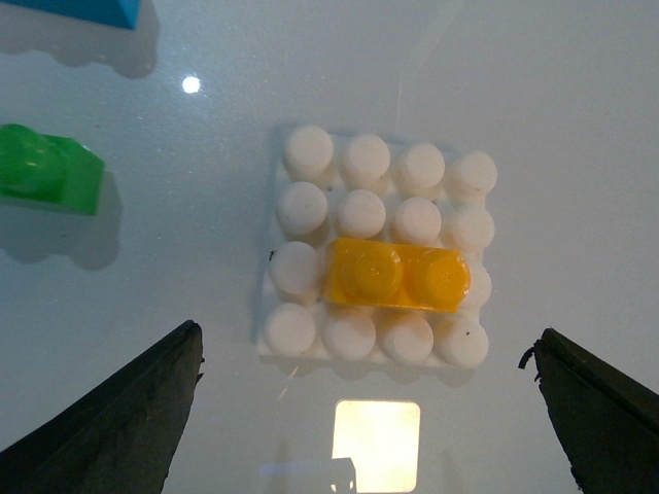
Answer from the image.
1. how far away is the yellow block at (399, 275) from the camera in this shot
18.5 cm.
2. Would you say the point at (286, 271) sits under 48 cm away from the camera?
Yes.
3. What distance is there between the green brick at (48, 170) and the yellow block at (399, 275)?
15.9 cm.
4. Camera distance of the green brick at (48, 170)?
17.5 cm.
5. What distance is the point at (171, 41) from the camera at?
24.0 cm.
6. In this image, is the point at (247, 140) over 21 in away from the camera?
No.
